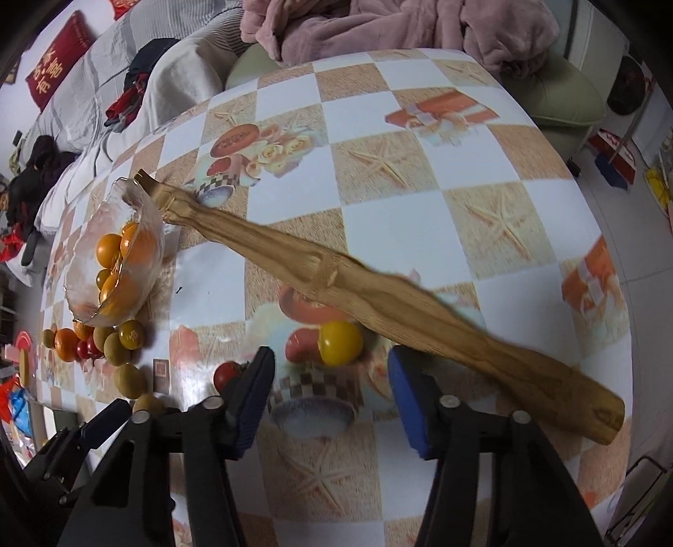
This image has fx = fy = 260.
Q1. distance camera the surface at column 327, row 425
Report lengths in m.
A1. 0.121 metres.

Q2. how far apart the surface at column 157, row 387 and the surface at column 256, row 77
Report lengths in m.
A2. 0.569 metres.

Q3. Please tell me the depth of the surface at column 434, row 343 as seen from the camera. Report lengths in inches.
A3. 4.5 inches.

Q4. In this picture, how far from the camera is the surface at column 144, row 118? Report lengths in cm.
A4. 47.5 centimetres.

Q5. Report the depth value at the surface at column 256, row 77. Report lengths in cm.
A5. 39.2 centimetres.

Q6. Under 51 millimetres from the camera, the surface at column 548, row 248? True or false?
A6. False.

